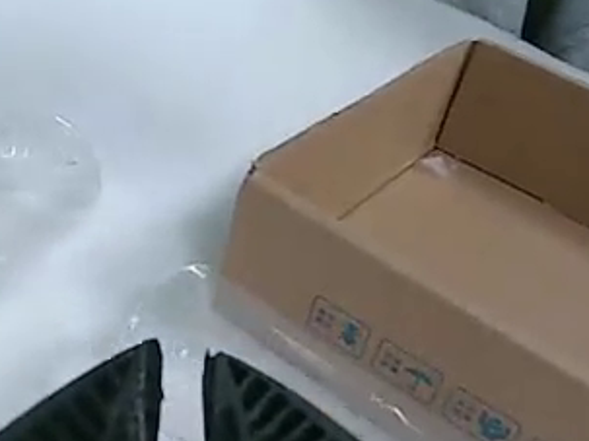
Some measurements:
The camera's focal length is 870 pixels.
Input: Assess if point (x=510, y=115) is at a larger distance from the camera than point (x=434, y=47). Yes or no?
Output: No.
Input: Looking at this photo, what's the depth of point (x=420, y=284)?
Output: 22.0 cm.
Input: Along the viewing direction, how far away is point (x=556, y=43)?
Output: 46.4 cm.
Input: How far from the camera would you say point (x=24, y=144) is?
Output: 32.4 cm.
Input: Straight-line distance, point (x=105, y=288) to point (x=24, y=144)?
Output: 8.2 cm.
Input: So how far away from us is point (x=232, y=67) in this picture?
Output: 40.2 cm.
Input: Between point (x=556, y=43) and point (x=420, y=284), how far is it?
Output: 28.4 cm.
